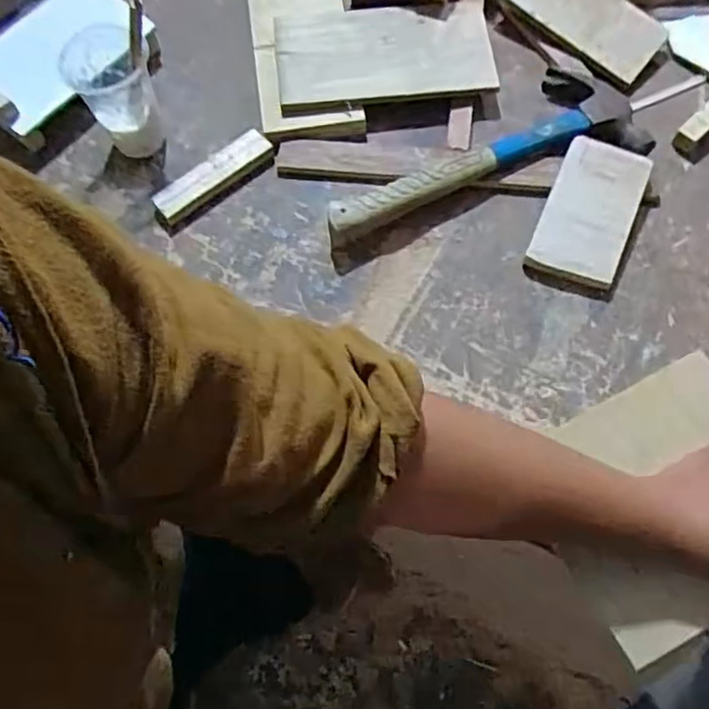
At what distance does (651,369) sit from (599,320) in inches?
2.10

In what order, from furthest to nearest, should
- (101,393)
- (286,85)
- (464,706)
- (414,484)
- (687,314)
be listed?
1. (464,706)
2. (286,85)
3. (687,314)
4. (414,484)
5. (101,393)

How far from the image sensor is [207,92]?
0.618m

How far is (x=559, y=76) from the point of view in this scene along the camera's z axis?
590mm

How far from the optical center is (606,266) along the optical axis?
524mm

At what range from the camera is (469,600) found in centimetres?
116.7

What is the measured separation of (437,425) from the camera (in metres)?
0.364

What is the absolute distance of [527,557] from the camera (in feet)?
3.775

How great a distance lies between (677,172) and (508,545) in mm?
770

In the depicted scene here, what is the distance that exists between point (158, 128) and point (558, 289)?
1.248 ft

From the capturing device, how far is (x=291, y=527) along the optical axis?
31.5 centimetres

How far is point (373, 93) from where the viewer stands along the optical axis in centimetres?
58.4

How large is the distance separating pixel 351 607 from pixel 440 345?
821 millimetres

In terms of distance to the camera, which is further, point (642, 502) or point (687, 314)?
point (687, 314)

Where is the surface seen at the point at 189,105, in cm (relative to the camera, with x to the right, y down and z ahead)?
(-15.3, -23.0, 60.9)

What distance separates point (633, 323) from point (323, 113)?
317 mm

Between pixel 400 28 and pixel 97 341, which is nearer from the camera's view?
pixel 97 341

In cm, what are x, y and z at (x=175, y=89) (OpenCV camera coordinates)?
(-17.1, -25.3, 62.8)

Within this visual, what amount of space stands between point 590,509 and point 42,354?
31.5 centimetres

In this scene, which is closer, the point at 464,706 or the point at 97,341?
the point at 97,341

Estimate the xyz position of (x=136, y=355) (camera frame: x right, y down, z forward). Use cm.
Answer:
(-7.5, 0.0, 22.7)

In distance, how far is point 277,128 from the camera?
1.903 feet

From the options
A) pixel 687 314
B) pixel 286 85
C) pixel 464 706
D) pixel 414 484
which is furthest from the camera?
pixel 464 706
